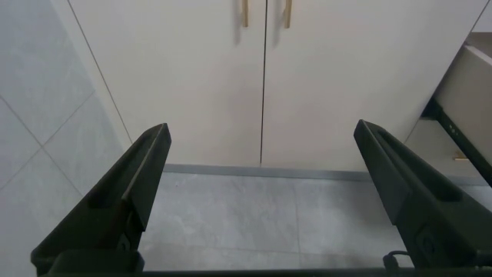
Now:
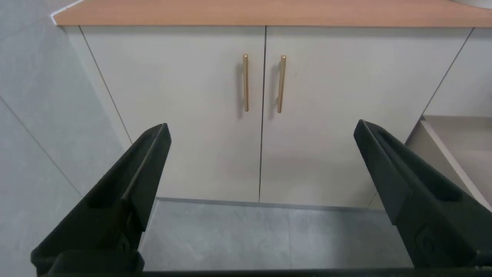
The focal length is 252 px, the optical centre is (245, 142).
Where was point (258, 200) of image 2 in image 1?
[259, 163]
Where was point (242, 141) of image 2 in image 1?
[240, 79]
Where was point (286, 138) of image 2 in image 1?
[294, 74]
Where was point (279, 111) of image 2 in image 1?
[287, 27]
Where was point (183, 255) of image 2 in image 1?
[171, 229]
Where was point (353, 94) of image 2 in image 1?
[382, 1]
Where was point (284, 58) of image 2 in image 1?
out of view
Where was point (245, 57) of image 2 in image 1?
out of view
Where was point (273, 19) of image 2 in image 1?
out of view
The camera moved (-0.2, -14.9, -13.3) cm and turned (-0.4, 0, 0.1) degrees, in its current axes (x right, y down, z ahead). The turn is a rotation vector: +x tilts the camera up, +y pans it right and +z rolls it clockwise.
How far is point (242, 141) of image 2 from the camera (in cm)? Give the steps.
In image 1: (240, 79)
Lens distortion: small
Corrected for the turn = (240, 79) rotated by (0.4, 0, -0.1) degrees = (240, 77)
Disparity in y = 77 - 141 = -64 px
Pixels from centre = 77 - 142 = -65 px
Depth = (focal length · move down - pixels from centre · move ahead) / disparity = (252 · (-14.9) - (-65) · (-13.3)) / (-64) = (-3754.8 - 864.5) / (-64) = -4619.3 / (-64) = 72.2 cm
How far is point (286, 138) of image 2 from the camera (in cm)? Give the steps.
In image 1: (294, 74)
Lens distortion: small
Corrected for the turn = (294, 74) rotated by (0.4, 0, -0.1) degrees = (294, 72)
Disparity in y = 72 - 138 = -66 px
Pixels from centre = 72 - 142 = -70 px
Depth = (focal length · move down - pixels from centre · move ahead) / disparity = (252 · (-14.9) - (-70) · (-13.3)) / (-66) = (-3754.8 - 931) / (-66) = -4685.8 / (-66) = 71.0 cm
